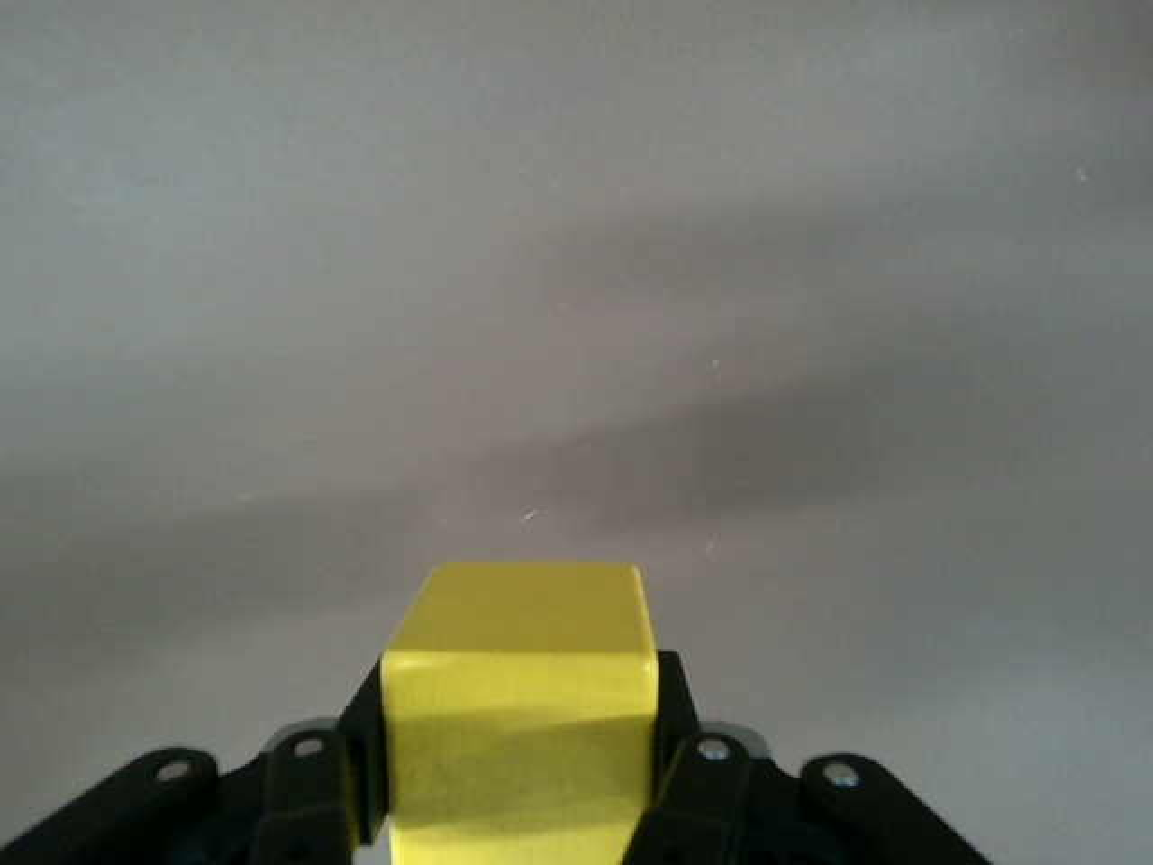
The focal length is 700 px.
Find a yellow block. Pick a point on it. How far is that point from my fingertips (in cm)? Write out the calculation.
Where the fingertips would meet: at (535, 689), depth ~ 16.4 cm
Yellow block: at (517, 667), depth ~ 12.5 cm
Ahead = object depth - fingertip depth = 12.5 - 16.4 = -3.9 cm
Right of the fingertips ~ -0.1 cm
Down from the fingertips ~ -1.8 cm
Straight-line distance = sqrt(ahead**2 + right**2 + down**2) = sqrt((-3.9)**2 + (-0.1)**2 + (-1.8)**2) = 4.3 cm
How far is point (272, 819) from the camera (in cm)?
9.3
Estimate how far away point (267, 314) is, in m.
0.292
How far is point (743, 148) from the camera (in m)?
0.284
